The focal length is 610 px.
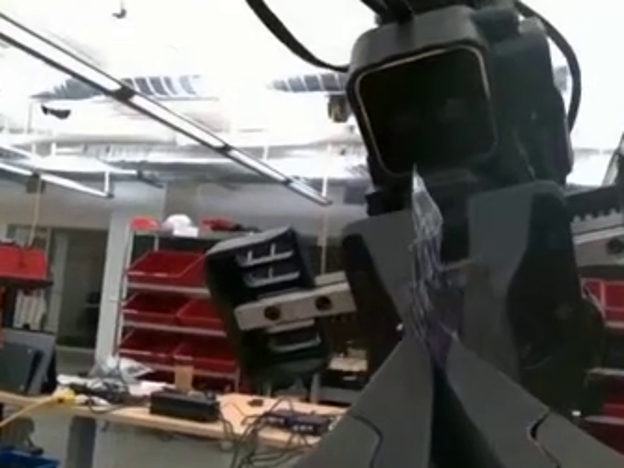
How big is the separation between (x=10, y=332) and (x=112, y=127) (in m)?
2.829

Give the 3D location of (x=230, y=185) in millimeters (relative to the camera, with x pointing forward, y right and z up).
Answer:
(5476, -706, 423)

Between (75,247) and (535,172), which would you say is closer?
(535,172)

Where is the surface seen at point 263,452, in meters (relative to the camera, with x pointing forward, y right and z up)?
(1.974, -0.156, -0.716)

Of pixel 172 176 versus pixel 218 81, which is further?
pixel 172 176

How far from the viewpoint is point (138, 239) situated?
5245 millimetres

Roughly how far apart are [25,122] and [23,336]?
3108mm

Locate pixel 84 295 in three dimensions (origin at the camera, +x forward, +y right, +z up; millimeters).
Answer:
(5275, -1891, -523)

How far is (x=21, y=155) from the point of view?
17.954 ft

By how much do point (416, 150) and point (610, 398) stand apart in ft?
13.188

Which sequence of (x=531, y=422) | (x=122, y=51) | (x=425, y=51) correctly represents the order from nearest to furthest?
(x=531, y=422) < (x=425, y=51) < (x=122, y=51)

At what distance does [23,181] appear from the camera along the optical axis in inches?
218.65

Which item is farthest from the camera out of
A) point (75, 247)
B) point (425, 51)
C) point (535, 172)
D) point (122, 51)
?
point (75, 247)

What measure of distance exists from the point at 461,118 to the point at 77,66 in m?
4.066

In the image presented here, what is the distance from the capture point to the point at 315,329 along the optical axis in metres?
0.226

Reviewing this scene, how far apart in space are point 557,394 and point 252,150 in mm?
5054

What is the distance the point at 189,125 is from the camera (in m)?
4.669

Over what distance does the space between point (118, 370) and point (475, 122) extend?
8.884ft

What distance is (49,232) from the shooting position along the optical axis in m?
5.393

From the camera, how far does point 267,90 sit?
4.338 metres

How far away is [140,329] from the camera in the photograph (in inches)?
195.16

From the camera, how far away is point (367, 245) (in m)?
0.192

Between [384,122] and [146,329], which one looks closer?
[384,122]
